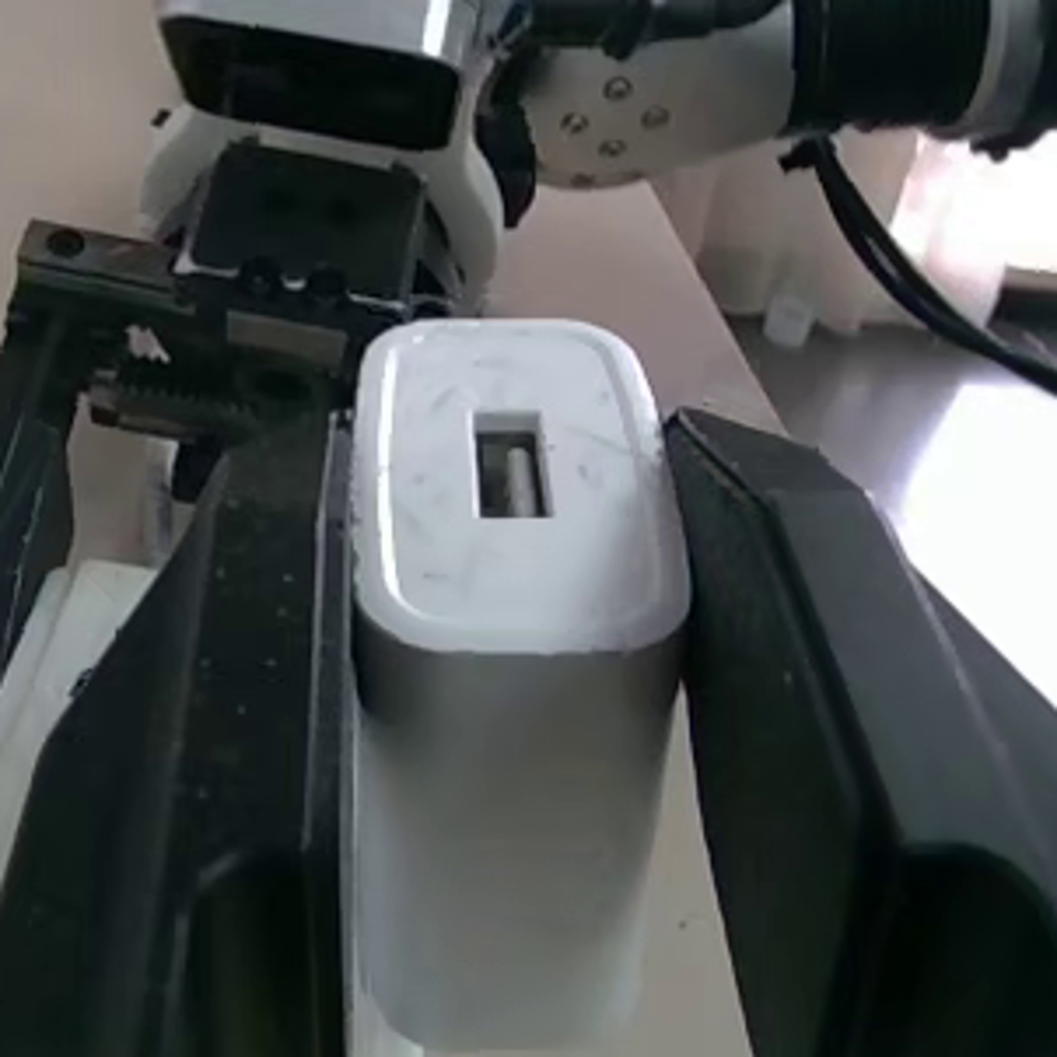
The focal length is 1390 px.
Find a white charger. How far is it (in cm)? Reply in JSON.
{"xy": [509, 722], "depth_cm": 8.6}
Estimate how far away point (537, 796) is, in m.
0.090
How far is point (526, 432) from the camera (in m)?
0.101
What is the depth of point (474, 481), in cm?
9.4
